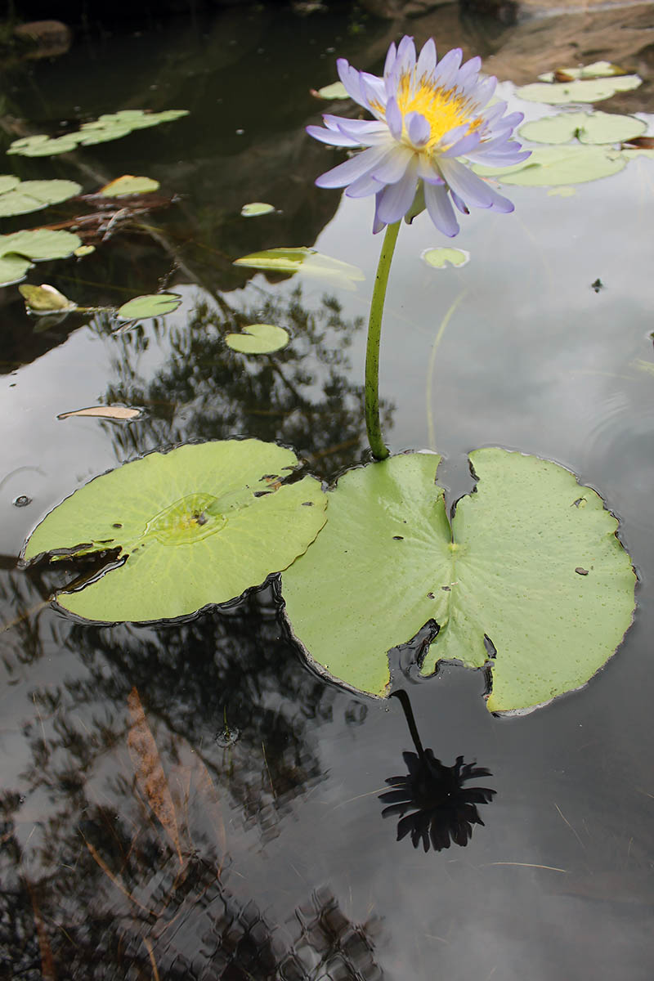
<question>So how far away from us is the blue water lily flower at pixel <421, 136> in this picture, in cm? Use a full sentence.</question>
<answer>The camera sees the blue water lily flower at pixel <421, 136> at a depth of 43.0cm.</answer>
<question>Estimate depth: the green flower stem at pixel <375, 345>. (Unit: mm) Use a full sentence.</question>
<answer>The z-distance from the camera to the green flower stem at pixel <375, 345> is 542mm.</answer>
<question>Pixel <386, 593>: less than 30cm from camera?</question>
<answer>Nope.</answer>
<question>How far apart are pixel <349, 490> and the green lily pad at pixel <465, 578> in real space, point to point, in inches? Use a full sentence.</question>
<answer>The actual distance between pixel <349, 490> and the green lily pad at pixel <465, 578> is close to 4.3in.</answer>
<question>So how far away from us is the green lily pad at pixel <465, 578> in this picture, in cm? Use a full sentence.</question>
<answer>In camera coordinates, the green lily pad at pixel <465, 578> has a depth of 49.1cm.</answer>
